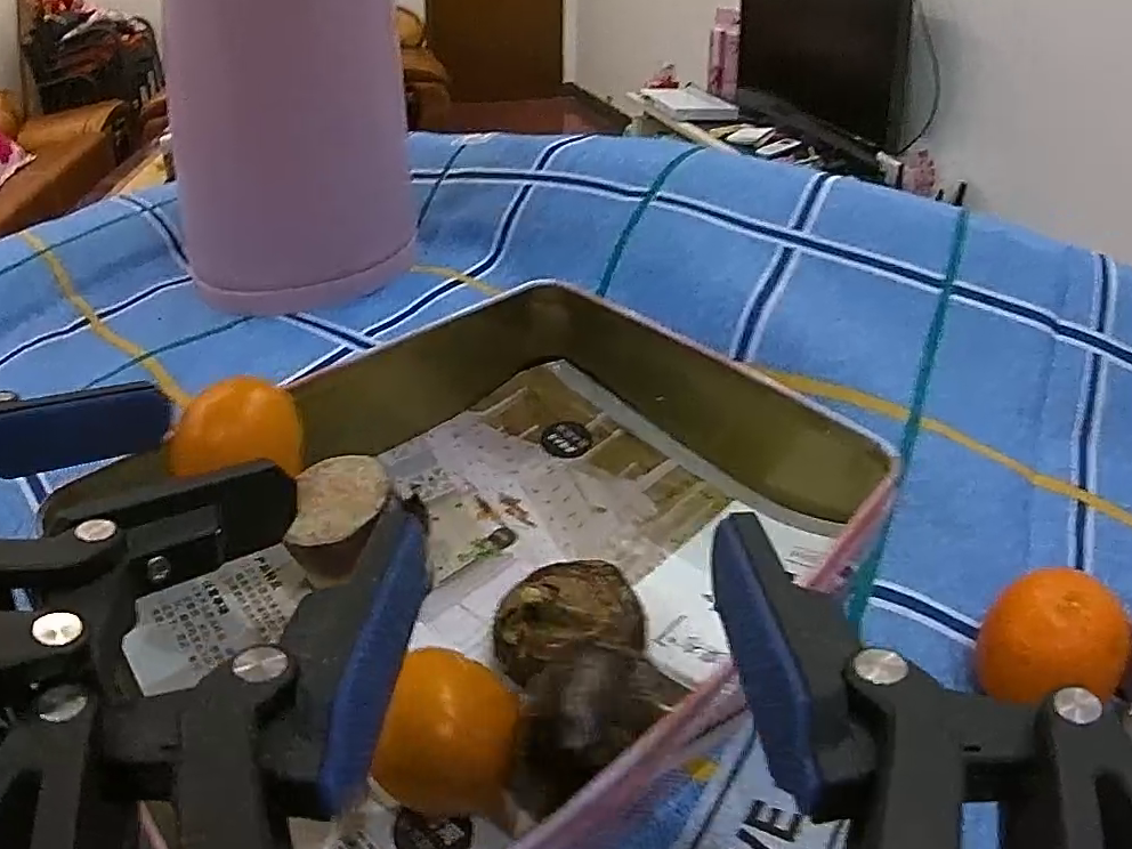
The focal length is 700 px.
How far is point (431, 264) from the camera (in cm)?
39.0
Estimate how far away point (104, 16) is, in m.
2.857
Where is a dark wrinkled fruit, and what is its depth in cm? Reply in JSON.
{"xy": [574, 619], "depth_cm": 15.9}
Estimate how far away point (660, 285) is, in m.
0.321
